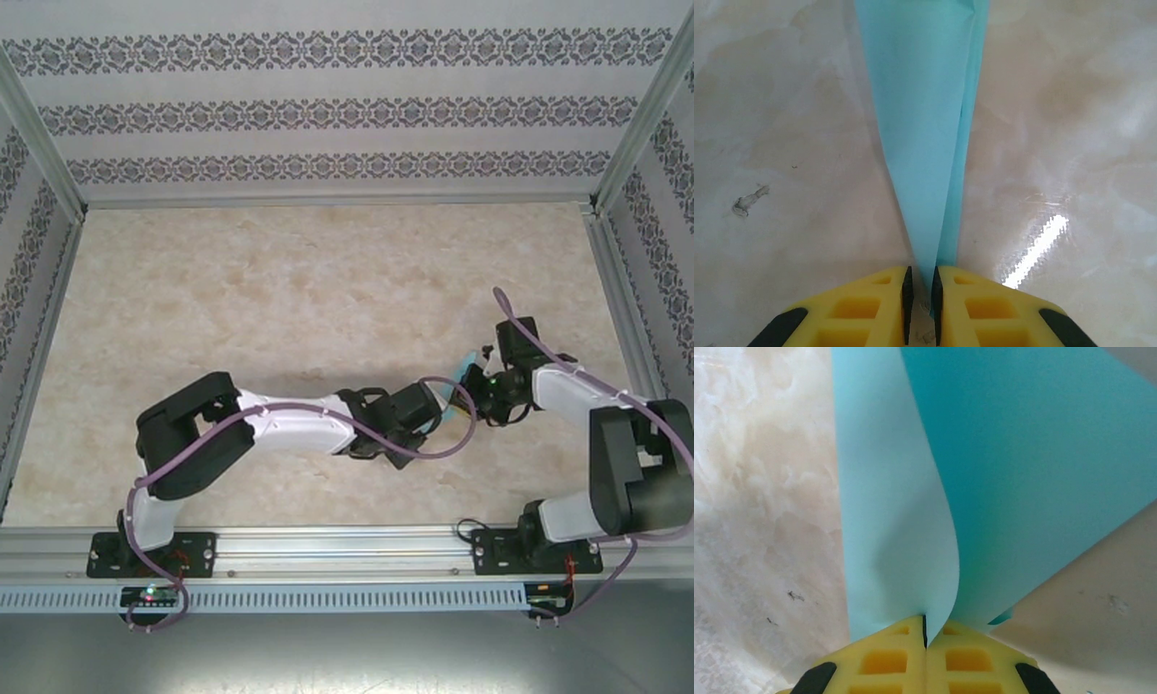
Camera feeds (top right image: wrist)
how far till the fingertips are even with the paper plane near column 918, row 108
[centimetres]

2.8 cm ahead.

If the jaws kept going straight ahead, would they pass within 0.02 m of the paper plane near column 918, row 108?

No.

